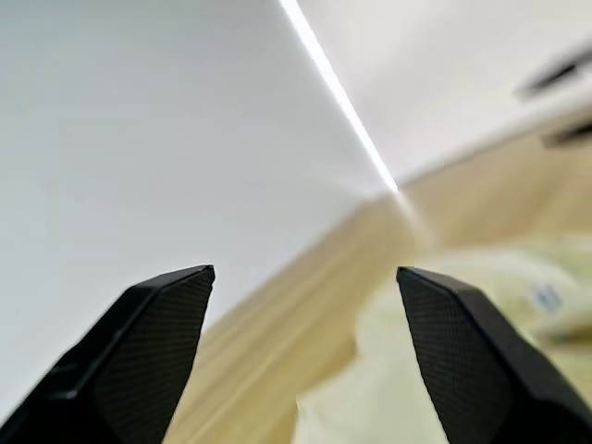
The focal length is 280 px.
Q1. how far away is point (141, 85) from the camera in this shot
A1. 0.603 metres, roughly.

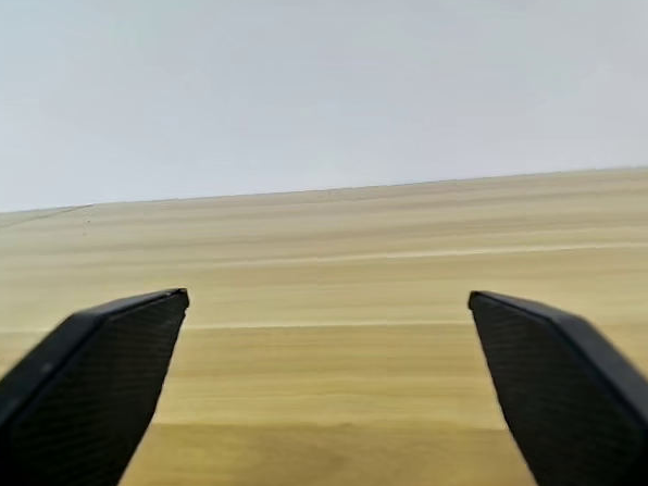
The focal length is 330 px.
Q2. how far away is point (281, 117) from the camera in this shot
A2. 0.497 metres, roughly.

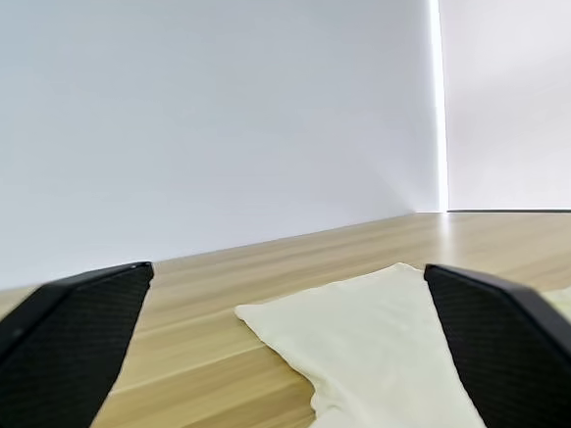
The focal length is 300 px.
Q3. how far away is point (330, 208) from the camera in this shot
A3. 0.825 metres, roughly.

